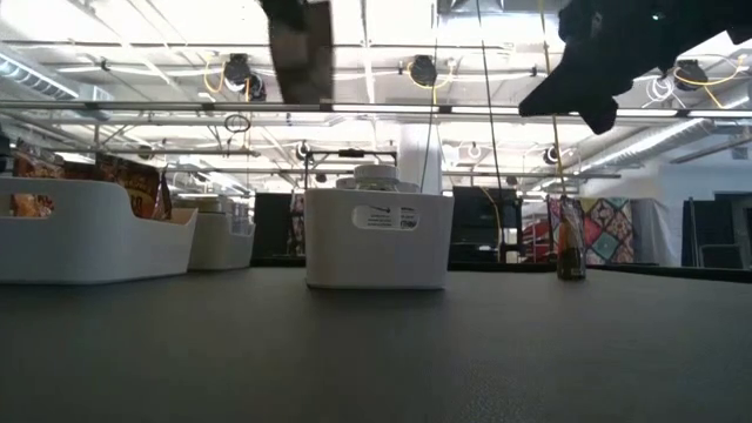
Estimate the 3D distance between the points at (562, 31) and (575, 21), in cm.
3.0
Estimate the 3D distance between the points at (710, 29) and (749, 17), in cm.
3.2
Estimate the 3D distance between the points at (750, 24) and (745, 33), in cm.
1.2
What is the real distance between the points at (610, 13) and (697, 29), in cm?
11.5
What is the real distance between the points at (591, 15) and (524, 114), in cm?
11.2
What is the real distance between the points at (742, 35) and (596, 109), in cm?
13.5
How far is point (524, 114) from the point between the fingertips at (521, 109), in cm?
0.7
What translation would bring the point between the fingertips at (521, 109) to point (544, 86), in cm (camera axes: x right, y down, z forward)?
1.8, -2.0, -1.6
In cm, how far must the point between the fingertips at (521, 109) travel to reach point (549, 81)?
3.7
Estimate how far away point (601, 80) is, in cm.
35.8
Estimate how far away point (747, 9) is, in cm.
34.3
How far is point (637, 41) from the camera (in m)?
0.356
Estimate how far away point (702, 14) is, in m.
0.343
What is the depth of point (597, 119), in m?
0.460
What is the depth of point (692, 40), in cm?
35.5
